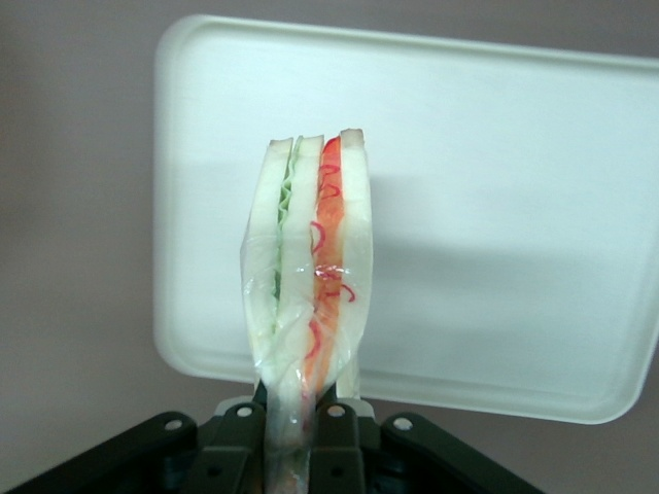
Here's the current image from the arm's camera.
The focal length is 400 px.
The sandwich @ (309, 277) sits 13.0 cm from the camera.
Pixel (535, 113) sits 27.5 cm from the camera.
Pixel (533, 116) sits 27.6 cm from the camera.
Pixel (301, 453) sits 11.6 cm from the camera.
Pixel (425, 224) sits 29.7 cm from the camera.
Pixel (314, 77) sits 27.8 cm from the camera.
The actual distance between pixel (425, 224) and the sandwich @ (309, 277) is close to 18.6 cm.
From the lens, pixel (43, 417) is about 35.5 cm away.
